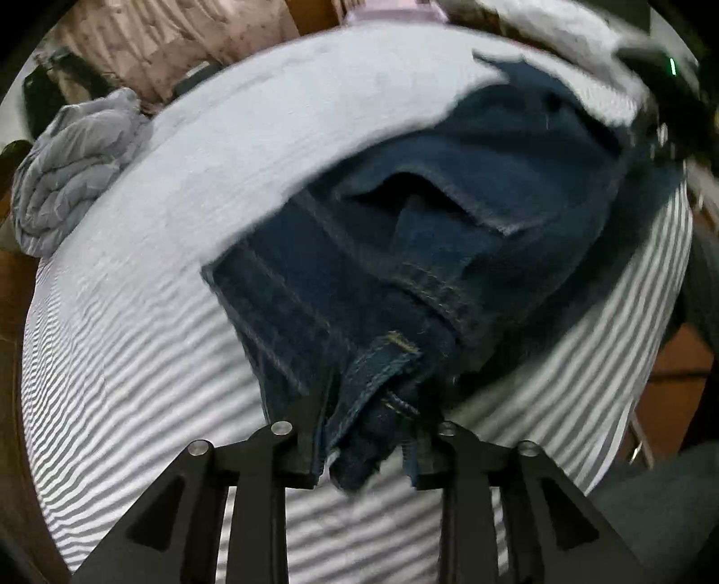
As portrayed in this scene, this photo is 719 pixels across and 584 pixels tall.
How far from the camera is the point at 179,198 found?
29.7cm

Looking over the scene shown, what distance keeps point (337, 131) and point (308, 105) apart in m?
0.130

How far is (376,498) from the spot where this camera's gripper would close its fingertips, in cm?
8.2

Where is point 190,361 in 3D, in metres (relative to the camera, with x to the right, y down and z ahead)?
(-0.140, 0.048, 0.191)

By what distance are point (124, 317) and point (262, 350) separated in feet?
0.734

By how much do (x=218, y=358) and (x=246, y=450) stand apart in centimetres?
14.3

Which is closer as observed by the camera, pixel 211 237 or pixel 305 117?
pixel 211 237

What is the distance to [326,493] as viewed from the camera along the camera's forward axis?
0.458 feet

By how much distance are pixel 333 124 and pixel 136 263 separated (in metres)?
0.312

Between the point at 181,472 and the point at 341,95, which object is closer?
the point at 181,472

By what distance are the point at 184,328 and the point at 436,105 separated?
1.334ft

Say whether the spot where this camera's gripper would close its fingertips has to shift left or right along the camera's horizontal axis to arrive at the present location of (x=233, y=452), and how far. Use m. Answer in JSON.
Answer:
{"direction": "left", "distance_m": 0.038}

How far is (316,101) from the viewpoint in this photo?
357mm

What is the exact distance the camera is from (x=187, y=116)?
51.3 cm

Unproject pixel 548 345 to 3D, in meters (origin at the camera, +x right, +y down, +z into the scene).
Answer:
(0.125, 0.028, 0.152)

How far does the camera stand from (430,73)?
373mm

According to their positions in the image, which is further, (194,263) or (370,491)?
(194,263)

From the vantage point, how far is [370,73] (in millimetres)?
399

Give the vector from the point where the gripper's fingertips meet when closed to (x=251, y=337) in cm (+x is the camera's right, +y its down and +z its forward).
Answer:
(-6.7, -1.4, 2.9)

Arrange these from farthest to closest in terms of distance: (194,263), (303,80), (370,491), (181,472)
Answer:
1. (303,80)
2. (194,263)
3. (370,491)
4. (181,472)

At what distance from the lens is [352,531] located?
0.415 ft

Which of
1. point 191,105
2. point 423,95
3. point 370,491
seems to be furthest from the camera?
point 191,105

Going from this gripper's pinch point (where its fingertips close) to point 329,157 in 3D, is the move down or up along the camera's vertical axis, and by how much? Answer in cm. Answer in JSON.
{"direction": "up", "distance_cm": 19.4}

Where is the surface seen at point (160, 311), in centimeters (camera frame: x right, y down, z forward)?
(-19.7, 0.8, 22.0)

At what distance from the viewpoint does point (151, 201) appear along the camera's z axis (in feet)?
1.047

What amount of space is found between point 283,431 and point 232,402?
121 millimetres

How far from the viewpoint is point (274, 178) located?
270 millimetres
